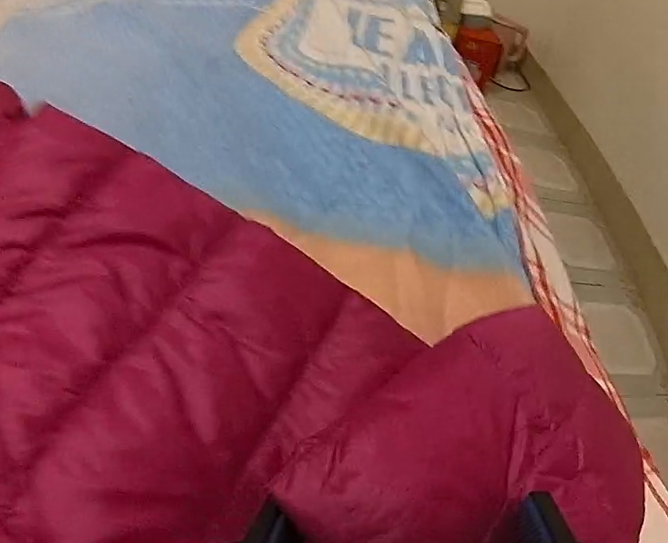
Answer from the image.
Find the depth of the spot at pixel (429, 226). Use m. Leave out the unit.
0.203
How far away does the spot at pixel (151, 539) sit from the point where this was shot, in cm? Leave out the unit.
10.4
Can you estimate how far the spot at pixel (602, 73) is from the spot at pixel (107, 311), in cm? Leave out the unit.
154.2
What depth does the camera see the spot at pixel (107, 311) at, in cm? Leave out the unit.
14.8
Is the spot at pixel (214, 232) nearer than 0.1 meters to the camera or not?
no
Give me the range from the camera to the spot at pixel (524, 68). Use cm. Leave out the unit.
171.3
